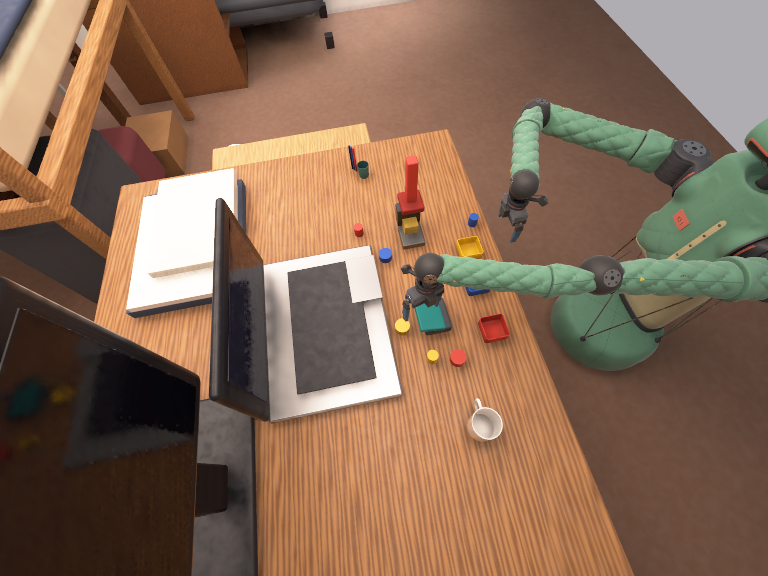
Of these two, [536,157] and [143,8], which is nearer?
[536,157]

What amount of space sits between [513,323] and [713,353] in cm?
151.7

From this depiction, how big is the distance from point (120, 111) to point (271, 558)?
353.0cm

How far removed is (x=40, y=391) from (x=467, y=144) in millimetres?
2921

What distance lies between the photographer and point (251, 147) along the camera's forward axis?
2.06 meters

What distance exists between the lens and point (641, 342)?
1843 millimetres

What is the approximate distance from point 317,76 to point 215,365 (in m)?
3.32

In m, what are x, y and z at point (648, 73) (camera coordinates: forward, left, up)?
(3.185, -2.340, 1.897)

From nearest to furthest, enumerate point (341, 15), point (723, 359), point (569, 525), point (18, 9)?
point (569, 525)
point (18, 9)
point (723, 359)
point (341, 15)

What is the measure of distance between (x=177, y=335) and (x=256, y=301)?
41.5cm

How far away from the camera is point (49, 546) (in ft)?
1.70

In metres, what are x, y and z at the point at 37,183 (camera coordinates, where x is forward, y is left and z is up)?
(1.422, 1.368, 0.413)

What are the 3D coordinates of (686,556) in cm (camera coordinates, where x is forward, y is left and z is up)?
(160.6, -135.0, -119.8)

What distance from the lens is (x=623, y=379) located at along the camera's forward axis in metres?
1.98

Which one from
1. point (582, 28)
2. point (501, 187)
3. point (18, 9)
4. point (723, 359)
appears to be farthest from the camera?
point (582, 28)

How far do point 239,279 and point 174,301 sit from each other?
1.499 feet

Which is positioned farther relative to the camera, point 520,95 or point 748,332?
point 520,95

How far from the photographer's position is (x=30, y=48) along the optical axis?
167.5 centimetres

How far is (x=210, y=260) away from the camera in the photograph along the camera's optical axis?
1427 mm

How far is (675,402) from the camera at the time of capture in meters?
1.91

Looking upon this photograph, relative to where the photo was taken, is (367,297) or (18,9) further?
(18,9)

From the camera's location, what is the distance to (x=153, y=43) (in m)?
2.91

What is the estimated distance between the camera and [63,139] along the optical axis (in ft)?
5.34
